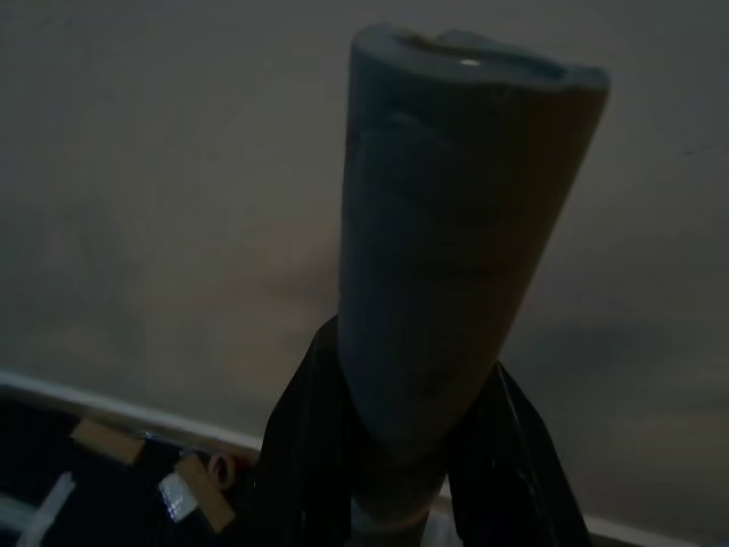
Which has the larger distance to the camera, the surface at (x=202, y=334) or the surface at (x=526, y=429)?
The surface at (x=202, y=334).
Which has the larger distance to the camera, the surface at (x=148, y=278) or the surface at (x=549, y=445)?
The surface at (x=148, y=278).
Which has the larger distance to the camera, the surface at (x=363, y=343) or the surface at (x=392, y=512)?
The surface at (x=392, y=512).
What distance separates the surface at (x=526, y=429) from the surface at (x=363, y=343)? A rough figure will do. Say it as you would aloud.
Three centimetres.
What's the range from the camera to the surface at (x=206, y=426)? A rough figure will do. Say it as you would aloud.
Forty-nine centimetres.
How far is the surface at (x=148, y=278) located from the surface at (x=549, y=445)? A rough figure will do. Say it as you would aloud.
Thirty-six centimetres.
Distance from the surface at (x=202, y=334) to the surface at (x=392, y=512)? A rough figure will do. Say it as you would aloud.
Thirty-four centimetres.
